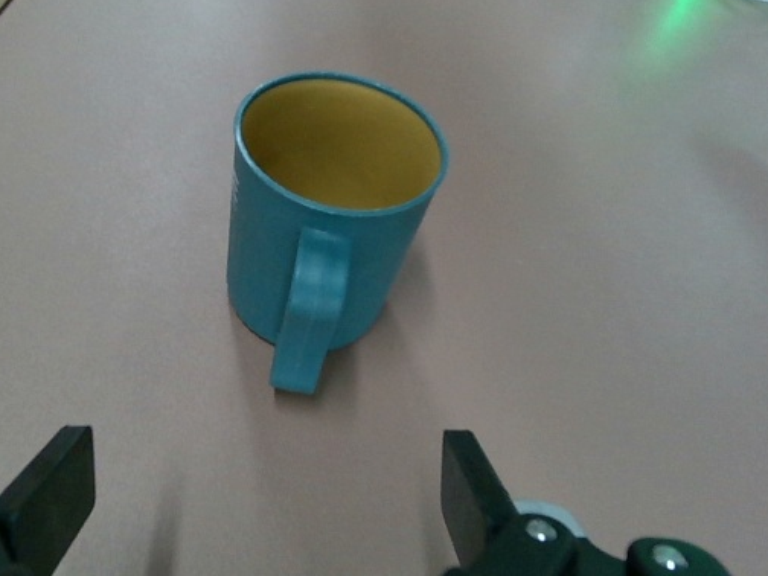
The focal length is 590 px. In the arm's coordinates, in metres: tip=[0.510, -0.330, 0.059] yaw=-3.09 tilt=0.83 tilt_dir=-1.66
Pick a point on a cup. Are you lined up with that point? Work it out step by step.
Cup: pixel (342, 160)
Spot straight below the gripper: (253, 509)
Gap right in the picture ≈ 0.029 m
Gap up in the picture ≈ 0.135 m
Picture right, in the arm's axes = (cos(yaw), sin(yaw)) = (cos(-3.09), sin(-3.09)) = (-0.999, -0.052)
Picture up, in the arm's axes = (-sin(yaw), cos(yaw)) = (0.052, -0.999)
Move = gap right × picture right + gap up × picture up = 0.029 × (-0.999, -0.052) + 0.135 × (0.052, -0.999) = (-0.022, -0.136) m
Goal = tip + move = (0.510, -0.330) + (-0.022, -0.136) = (0.488, -0.466) m
Length of the move = √((-0.022)² + (-0.136)²) = 0.138 m
Lined up (within 0.02 m)? 0.138 ≥ 0.02, so no
